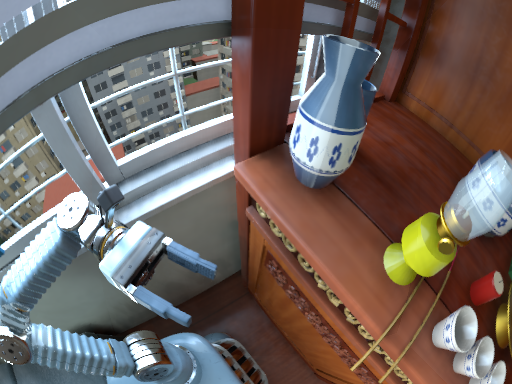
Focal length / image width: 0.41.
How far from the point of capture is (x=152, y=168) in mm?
457

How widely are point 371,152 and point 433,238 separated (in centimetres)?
23.4

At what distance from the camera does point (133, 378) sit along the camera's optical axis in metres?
0.413

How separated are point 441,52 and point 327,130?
0.559 meters

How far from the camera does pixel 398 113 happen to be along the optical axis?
1.543 feet

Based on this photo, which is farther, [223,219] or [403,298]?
[223,219]

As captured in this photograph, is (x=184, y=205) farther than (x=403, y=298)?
Yes

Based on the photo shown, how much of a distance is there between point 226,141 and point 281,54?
0.331 m

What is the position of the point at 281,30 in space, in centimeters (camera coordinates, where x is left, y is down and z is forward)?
(-2.9, -18.3, 18.6)

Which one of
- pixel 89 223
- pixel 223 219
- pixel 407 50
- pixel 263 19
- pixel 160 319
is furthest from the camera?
pixel 160 319

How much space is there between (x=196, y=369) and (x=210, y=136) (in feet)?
2.222

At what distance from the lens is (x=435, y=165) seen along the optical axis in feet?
1.119

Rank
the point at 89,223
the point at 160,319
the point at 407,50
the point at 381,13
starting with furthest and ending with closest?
1. the point at 160,319
2. the point at 407,50
3. the point at 381,13
4. the point at 89,223

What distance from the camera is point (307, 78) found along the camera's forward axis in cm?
55.5

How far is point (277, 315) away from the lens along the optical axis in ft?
2.527

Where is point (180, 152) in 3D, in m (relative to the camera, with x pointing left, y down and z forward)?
(0.186, -0.097, 0.486)

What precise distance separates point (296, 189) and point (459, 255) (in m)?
0.303

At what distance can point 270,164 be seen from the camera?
307mm

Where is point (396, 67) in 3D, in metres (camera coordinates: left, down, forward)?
(-0.405, -0.359, 0.429)

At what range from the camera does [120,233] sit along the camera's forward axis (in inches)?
9.28

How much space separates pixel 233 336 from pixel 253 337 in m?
0.109

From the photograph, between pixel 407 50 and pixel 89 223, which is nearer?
pixel 89 223

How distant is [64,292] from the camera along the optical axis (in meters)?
0.394
